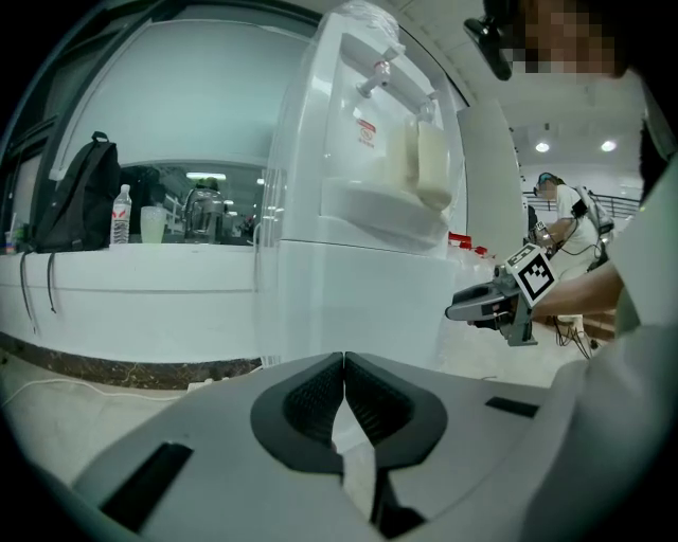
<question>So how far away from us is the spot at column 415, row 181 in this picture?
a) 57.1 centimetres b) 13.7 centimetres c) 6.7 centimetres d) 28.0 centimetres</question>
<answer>b)</answer>
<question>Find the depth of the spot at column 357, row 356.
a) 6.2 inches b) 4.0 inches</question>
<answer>b)</answer>
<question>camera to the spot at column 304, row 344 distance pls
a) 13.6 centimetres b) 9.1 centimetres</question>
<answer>a)</answer>
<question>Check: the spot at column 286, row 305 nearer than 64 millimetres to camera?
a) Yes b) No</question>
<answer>b)</answer>
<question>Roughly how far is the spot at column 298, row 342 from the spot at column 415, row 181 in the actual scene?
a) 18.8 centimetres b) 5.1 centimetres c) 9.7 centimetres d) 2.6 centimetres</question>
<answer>a)</answer>
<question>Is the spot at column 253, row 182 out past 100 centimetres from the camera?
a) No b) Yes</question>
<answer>a)</answer>
